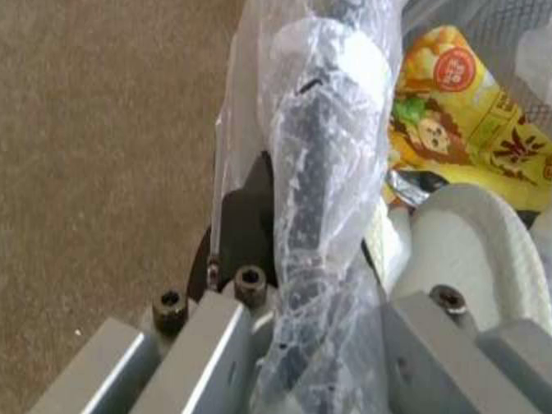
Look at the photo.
[request] Please tell me the depth of the spot at pixel (x=140, y=75) as seen from the camera. Roughly is fine.
[reply] 24 inches
[request] For this photo, is the spot at pixel (x=468, y=219) or the spot at pixel (x=30, y=363) closer to the camera?
[reply] The spot at pixel (x=468, y=219)
[request] Give me the depth of the spot at pixel (x=158, y=413). Roughly is fine.
[reply] 3 inches
[request] Camera-to-spot at pixel (x=64, y=188) range? Roughly is fine.
[reply] 19 inches
[request] Which one is closer up, the spot at pixel (x=57, y=213) or the spot at pixel (x=129, y=154)?
[reply] The spot at pixel (x=57, y=213)
[request] Distance, the spot at pixel (x=158, y=413) to the spot at pixel (x=30, y=363)? Roughly is fine.
[reply] 16 inches
